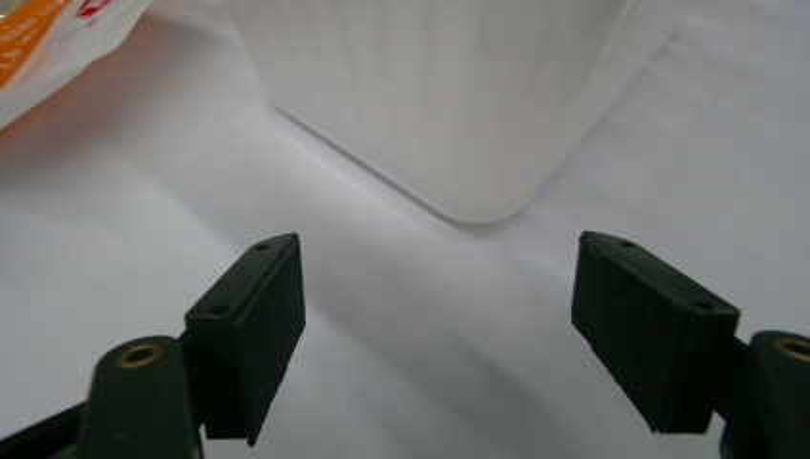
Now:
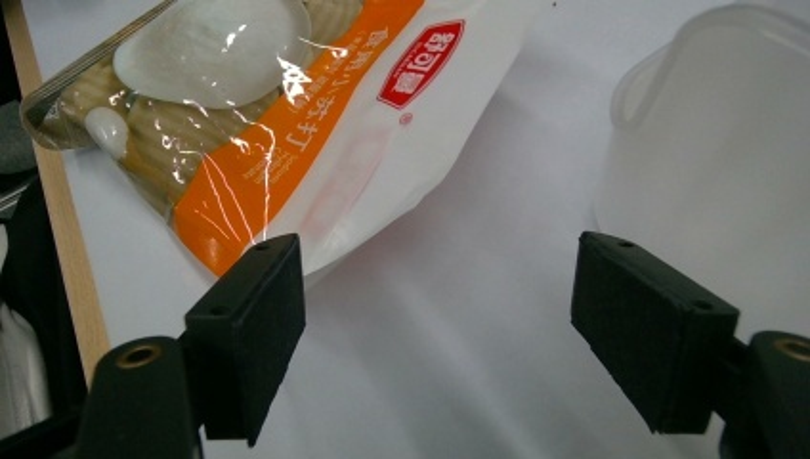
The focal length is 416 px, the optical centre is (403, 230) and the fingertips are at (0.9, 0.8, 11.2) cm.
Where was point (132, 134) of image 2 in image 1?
out of view
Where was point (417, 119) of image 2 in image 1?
[101, 20]
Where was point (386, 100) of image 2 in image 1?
[80, 15]
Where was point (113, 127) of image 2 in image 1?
out of view
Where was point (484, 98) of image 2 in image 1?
out of view
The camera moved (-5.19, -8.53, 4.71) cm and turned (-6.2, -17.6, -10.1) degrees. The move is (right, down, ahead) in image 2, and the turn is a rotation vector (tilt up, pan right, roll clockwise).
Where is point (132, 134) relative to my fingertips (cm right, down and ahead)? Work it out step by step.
Same point in image 1: out of view, so can't triangulate
Depth by eye ~ 16.8 cm
Right of the camera = (x - centre x) * depth / focal length = (132 - 403) * 16.8 / 416 = -10.9 cm
Down from the camera = (y - centre y) * depth / focal length = (134 - 230) * 16.8 / 416 = -3.9 cm
From the fingertips = (right, down, depth) - fingertips = (-10.9, -3.9, 16.8) - (0.9, 0.8, 11.2) = (-11.8, -4.7, 5.6) cm
Would closing now pinch that exact spot? no
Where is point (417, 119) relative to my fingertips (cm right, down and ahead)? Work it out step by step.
Same point in image 1: (101, 20)
Lens distortion: small
Without the rotation = (101, 20) rotated by (6.2, 17.6, 10.1) degrees = (291, -41)
Shift in y = -41 - 119 = -160 px
Pixels from centre = -41 - 230 = -271 px
Depth = (focal length * move down - pixels from centre * move ahead) / shift = (416 * (-8.53) - (-271) * 4.71) / (-160) = (-3548.48 - (-1276.41)) / (-160) = -2272.07 / (-160) = 14.2 cm
Right of the camera = (x - centre x) * depth / focal length = (417 - 403) * 14.2 / 416 = 0.5 cm
Down from the camera = (y - centre y) * depth / focal length = (119 - 230) * 14.2 / 416 = -3.8 cm
From the fingertips = (right, down, depth) - fingertips = (0.5, -3.8, 14.2) - (0.9, 0.8, 11.2) = (-0.4, -4.6, 3.0) cm
Would closing now pinch that exact spot? no
